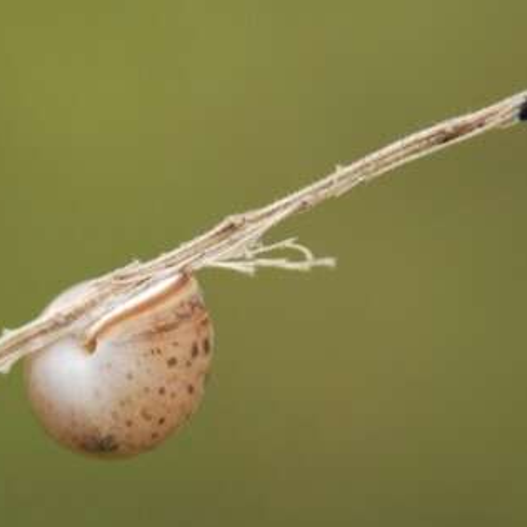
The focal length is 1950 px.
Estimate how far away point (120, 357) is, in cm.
12.7
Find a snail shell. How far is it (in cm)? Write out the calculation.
Pixel: (125, 372)
Opposite edges: (47, 431), (205, 311)
Span in the image = √((205 − 47)² + (431 − 311)²) = 198 px
Physical span ≈ 1.3 cm
Depth = focal length × physical span ÷ span in the image = 1950 × 1.3 ÷ 198 = 12.8 cm
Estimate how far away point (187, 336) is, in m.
0.129
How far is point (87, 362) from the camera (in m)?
0.127
